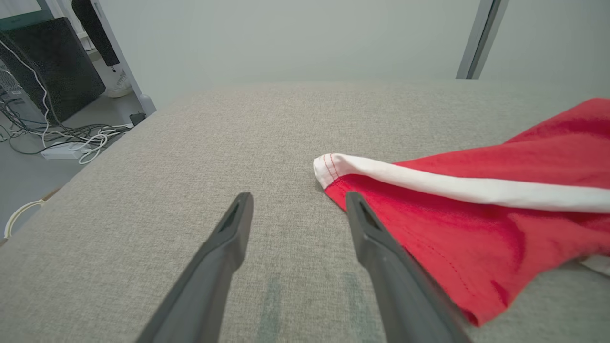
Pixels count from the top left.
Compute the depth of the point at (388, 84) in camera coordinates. Around 14.0 in.
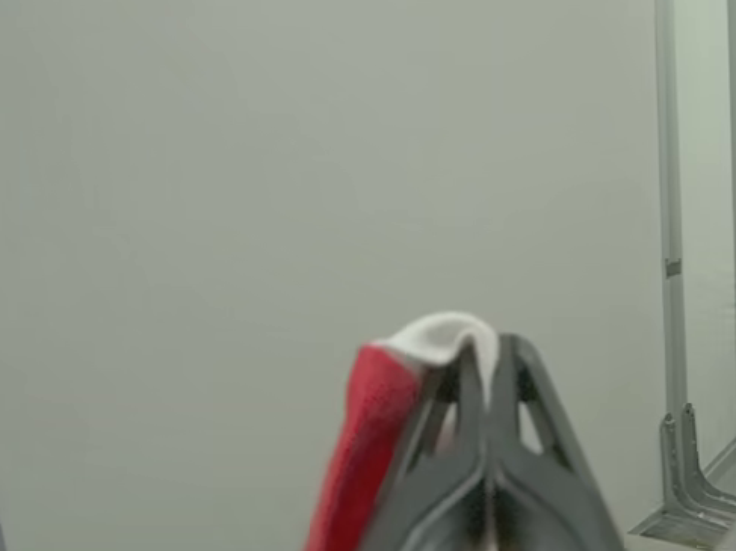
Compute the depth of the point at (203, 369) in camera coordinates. Around 24.3 in.
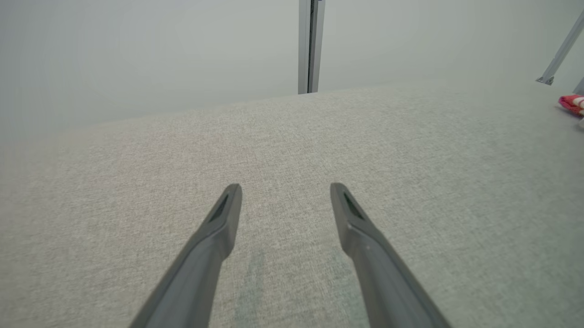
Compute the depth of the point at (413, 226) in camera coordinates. Around 5.7 in.
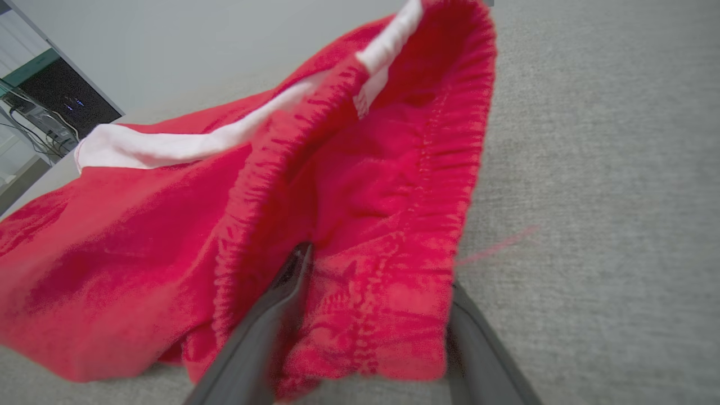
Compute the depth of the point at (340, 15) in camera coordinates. Around 19.1 in.
